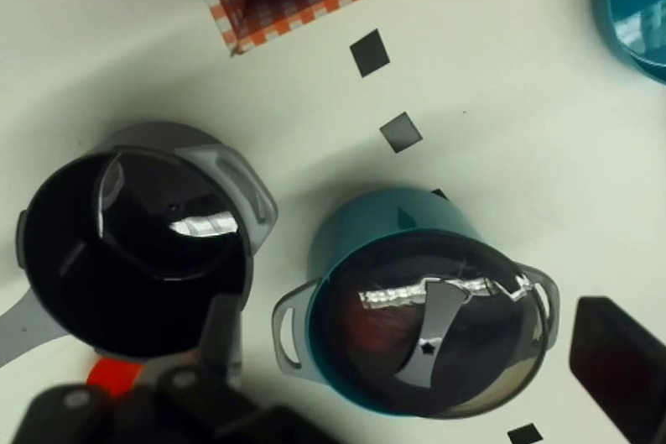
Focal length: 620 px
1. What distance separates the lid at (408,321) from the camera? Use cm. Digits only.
31.4
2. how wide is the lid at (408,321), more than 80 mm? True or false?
true
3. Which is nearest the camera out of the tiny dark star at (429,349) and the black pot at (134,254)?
tiny dark star
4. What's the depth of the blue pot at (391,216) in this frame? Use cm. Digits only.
32.0
